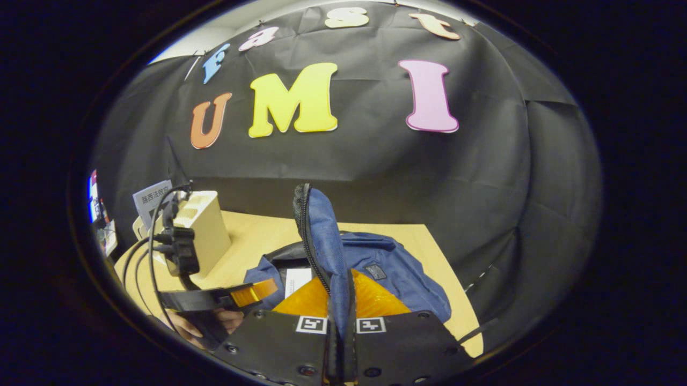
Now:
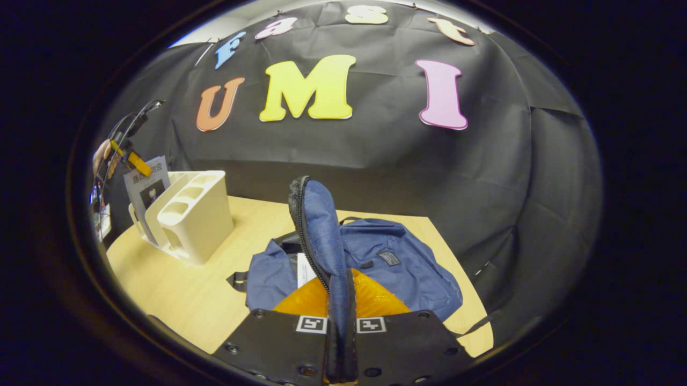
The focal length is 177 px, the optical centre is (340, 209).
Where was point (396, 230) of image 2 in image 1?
[385, 244]
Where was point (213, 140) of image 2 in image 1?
[207, 157]
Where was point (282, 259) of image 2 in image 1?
[272, 274]
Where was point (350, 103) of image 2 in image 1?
[334, 114]
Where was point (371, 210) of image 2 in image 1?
[365, 221]
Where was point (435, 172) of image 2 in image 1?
[427, 178]
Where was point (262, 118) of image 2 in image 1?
[251, 134]
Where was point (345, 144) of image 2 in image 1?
[333, 156]
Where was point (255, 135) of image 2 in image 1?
[246, 152]
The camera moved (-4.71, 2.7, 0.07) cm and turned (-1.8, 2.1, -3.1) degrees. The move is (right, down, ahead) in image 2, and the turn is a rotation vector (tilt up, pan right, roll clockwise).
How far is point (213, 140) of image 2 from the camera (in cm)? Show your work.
Same point in image 1: (207, 157)
Lens distortion: too large to triangulate
Depth ≈ 58.9 cm
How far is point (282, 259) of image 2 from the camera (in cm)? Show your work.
Same point in image 1: (272, 274)
Lens distortion: too large to triangulate
Depth ≈ 33.4 cm
